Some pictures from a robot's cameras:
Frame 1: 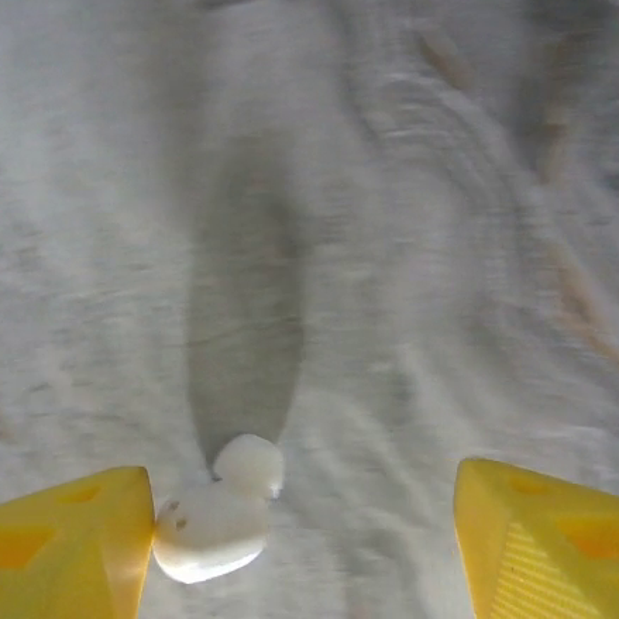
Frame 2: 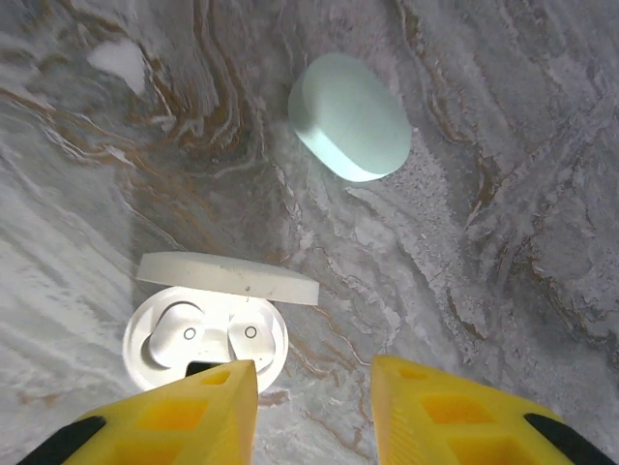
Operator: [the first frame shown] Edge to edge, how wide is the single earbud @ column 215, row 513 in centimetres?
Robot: 1.6 cm
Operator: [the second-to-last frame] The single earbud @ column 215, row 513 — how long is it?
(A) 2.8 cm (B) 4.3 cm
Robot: A
